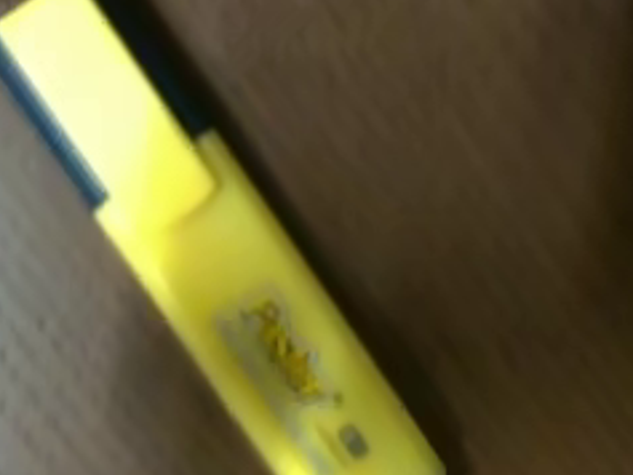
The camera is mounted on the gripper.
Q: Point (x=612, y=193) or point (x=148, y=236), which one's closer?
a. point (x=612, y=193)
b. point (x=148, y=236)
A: b
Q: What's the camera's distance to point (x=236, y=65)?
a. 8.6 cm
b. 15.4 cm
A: b
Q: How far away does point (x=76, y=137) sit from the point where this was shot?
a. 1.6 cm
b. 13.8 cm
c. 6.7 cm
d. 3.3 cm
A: b
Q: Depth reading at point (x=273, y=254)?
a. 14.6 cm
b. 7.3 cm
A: a
